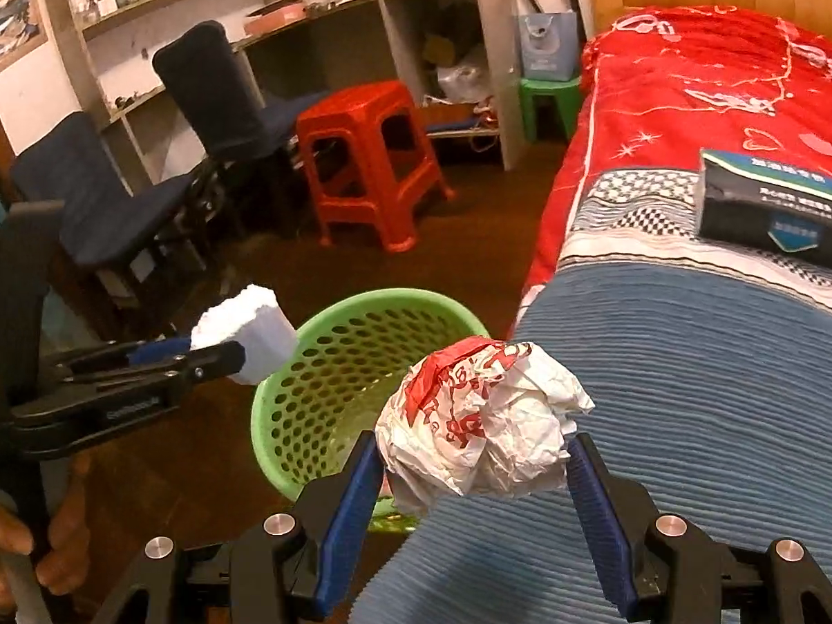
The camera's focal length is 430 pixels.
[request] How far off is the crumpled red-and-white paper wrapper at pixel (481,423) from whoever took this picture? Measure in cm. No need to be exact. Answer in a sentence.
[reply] Measured from the camera, the crumpled red-and-white paper wrapper at pixel (481,423) is 11 cm away.
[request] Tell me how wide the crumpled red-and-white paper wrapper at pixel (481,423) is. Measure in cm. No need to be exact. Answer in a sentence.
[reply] Measured across, the crumpled red-and-white paper wrapper at pixel (481,423) comes to 6 cm.
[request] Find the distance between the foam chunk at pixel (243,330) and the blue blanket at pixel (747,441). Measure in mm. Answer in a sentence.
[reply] The actual distance between the foam chunk at pixel (243,330) and the blue blanket at pixel (747,441) is close to 287 mm.
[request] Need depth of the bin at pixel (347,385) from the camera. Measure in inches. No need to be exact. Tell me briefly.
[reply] The depth of the bin at pixel (347,385) is 22 in.
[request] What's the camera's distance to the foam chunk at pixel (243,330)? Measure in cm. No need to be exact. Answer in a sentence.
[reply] In camera coordinates, the foam chunk at pixel (243,330) has a depth of 22 cm.
